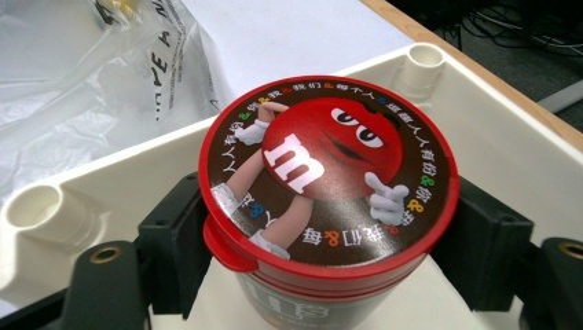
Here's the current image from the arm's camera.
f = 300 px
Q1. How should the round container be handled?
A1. Grip it gently by its sides and keep it upright so the lid stays on.

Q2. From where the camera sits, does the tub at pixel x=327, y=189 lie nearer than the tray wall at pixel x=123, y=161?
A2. yes

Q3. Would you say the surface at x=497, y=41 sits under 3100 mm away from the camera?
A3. yes

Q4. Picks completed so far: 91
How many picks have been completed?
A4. So far, 91 picks have been completed.

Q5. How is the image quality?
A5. Well lit but slightly soft

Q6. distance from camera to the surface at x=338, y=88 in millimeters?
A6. 93

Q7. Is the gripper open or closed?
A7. Open, with its fingers apart

